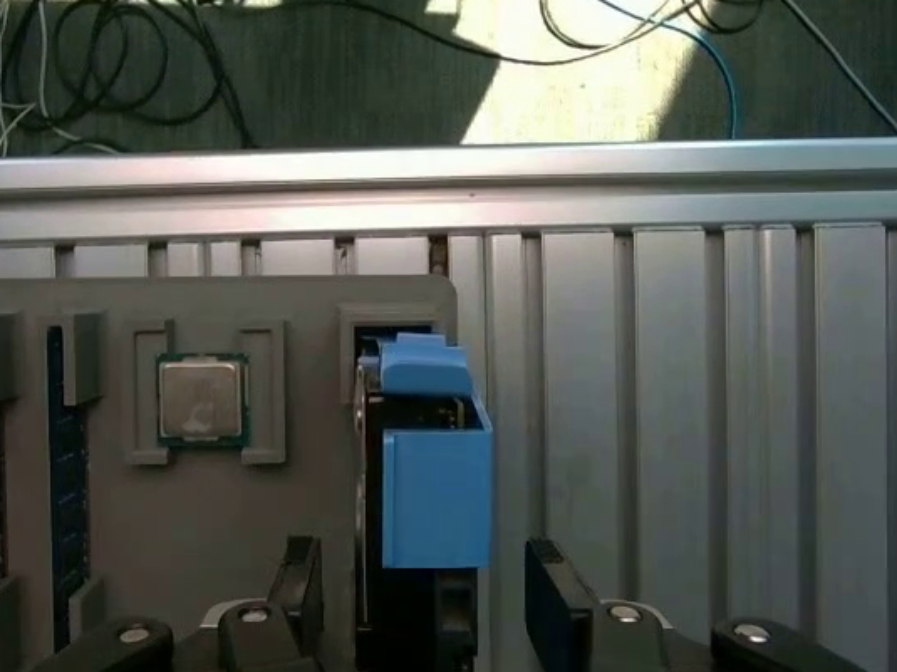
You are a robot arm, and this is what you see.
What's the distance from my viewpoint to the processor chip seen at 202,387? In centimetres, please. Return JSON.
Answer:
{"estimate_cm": 26}
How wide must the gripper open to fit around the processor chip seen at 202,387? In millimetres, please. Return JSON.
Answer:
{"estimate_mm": 34}
